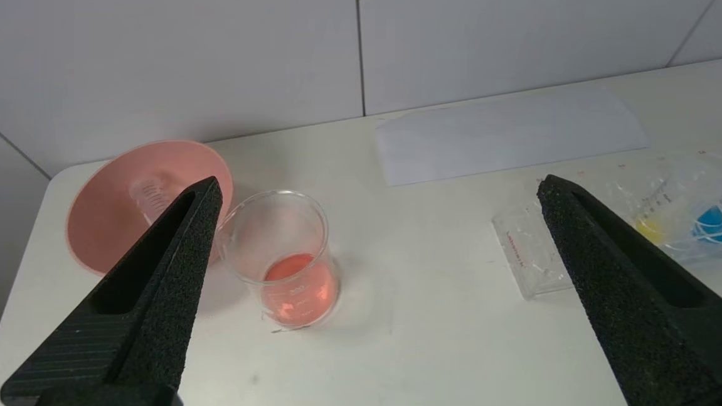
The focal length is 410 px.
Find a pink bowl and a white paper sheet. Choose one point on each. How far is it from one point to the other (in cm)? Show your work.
Pink bowl: pixel (105, 224), depth ≈ 39.1 cm
White paper sheet: pixel (565, 123), depth ≈ 47.2 cm
Gap across the image ≈ 50.3 cm
Depth gap = 47.2 - 39.1 = 8.1 cm
Straight-line distance = sqrt(gap across the image^2 + depth gap^2) = sqrt(50.3^2 + 8.1^2) = 50.9 cm
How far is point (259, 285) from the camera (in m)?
0.280
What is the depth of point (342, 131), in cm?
49.7
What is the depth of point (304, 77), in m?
0.446
